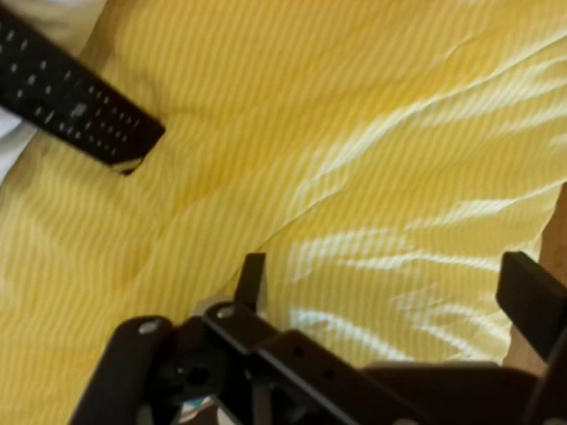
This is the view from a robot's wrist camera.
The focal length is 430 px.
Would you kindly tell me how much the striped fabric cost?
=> I can't tell its price from the photo.
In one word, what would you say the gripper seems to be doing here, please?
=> Reaching
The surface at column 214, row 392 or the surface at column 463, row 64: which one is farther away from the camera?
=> The surface at column 463, row 64.
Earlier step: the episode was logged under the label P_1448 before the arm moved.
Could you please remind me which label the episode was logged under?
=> P_1448
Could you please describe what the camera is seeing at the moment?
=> A wrinkled yellow striped cloth fills most of the view, with a black remote control lying at the upper left. Black gripper parts stick up from the bottom and right edges, and a bit of brown surface shows at the right.
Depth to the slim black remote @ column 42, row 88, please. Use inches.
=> 11.9 inches.
